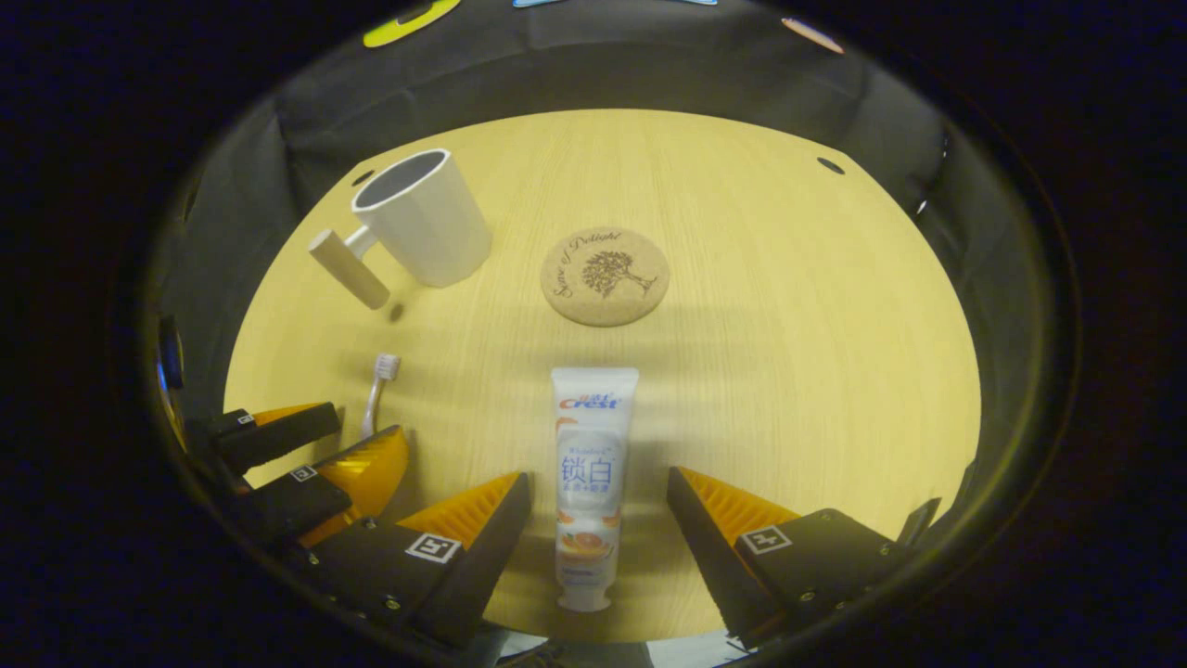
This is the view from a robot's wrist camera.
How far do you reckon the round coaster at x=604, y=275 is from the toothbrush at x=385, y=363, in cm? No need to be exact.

17 centimeters

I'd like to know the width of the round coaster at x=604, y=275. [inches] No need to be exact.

3 inches

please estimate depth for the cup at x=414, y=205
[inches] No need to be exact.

5 inches

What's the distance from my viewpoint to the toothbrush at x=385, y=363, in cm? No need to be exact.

17 centimeters

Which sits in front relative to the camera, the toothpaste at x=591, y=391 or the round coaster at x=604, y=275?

The toothpaste

